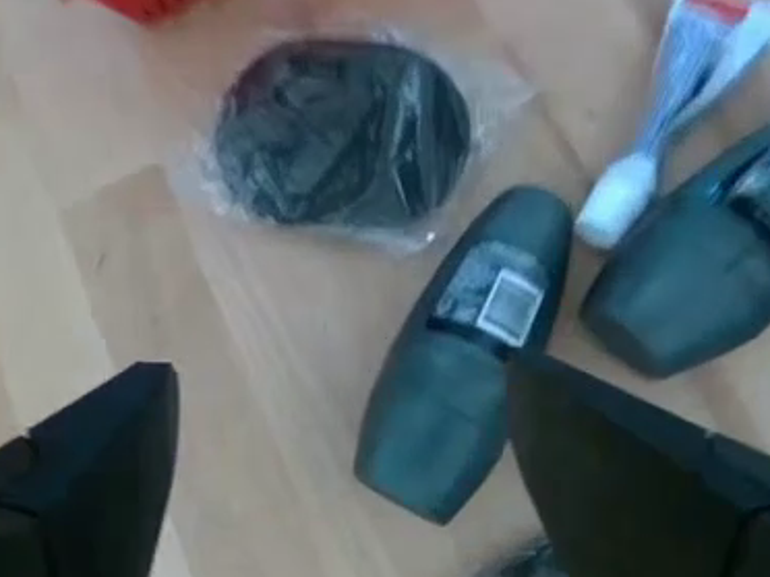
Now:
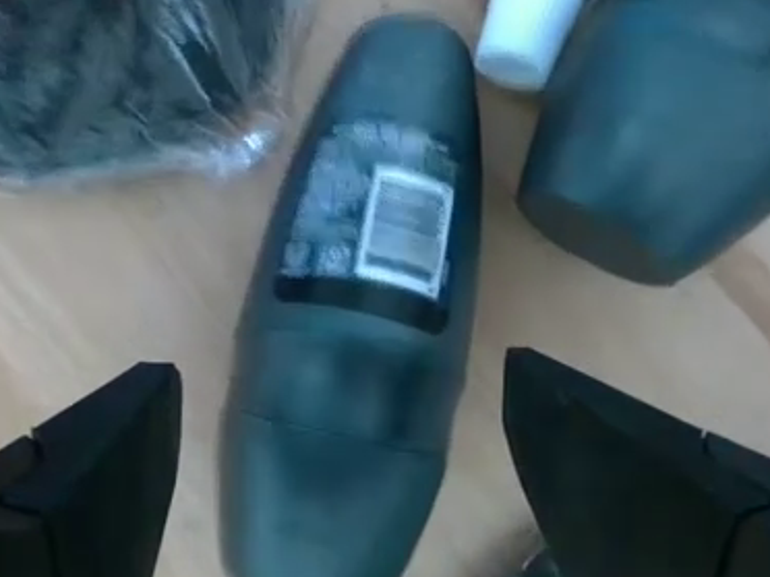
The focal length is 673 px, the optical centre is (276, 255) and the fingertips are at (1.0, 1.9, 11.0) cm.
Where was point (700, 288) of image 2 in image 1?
[684, 392]
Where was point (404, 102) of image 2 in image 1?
[525, 237]
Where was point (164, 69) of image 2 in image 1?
[385, 183]
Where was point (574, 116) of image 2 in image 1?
[623, 270]
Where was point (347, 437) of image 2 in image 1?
[451, 409]
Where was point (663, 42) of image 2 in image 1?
[680, 241]
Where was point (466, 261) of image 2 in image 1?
[541, 336]
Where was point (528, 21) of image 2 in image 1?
[610, 209]
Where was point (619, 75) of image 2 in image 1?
[653, 253]
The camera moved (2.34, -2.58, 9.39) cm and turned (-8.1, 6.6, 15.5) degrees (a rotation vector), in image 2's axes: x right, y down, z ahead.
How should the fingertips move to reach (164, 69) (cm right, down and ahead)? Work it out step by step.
Same point in image 1: (385, 183)
Lens distortion: small
Corrected for the turn = (385, 183) rotated by (8.1, -6.6, -15.5) degrees = (273, 70)
Shift in x = 273 − 164 = 109 px
Pixels from centre = 273 − 276 = -3 px
Depth = (focal length × move right − pixels from centre × move ahead) / shift = (673 × 2.34 − (-3) × 9.39) / 109 = (1574.82 − (-28.17)) / 109 = 1602.99 / 109 = 14.7 cm
Right of the camera = (x − centre x) × depth / focal length = (164 − 276) × 14.7 / 673 = -2.4 cm
Down from the camera = (y − centre y) × depth / focal length = (69 − 255) × 14.7 / 673 = -4.1 cm
Offset = (right, down, depth) − fingertips = (-2.4, -4.1, 14.7) − (1.0, 1.9, 11.0) = (-3.4, -6.0, 3.7) cm
If I closed now, would that point be between the fingertips? no
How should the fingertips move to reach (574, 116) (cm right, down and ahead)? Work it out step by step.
Same point in image 1: (623, 270)
Lens distortion: small
Corrected for the turn = (623, 270) rotated by (8.1, -6.6, -15.5) degrees = (515, 97)
Shift in x = 515 − 574 = -59 px
Pixels from centre = 515 − 276 = 239 px
Depth = (focal length × move right − pixels from centre × move ahead) / shift = (673 × 2.34 − 239 × 9.39) / (-59) = (1574.82 − 2244.21) / (-59) = -669.39 / (-59) = 11.3 cm
Right of the camera = (x − centre x) × depth / focal length = (574 − 276) × 11.3 / 673 = 5.0 cm
Down from the camera = (y − centre y) × depth / focal length = (116 − 255) × 11.3 / 673 = -2.3 cm
Offset = (right, down, depth) − fingertips = (5.0, -2.3, 11.3) − (1.0, 1.9, 11.0) = (4.0, -4.2, 0.3) cm
If I closed now, would that point be between the fingertips? no
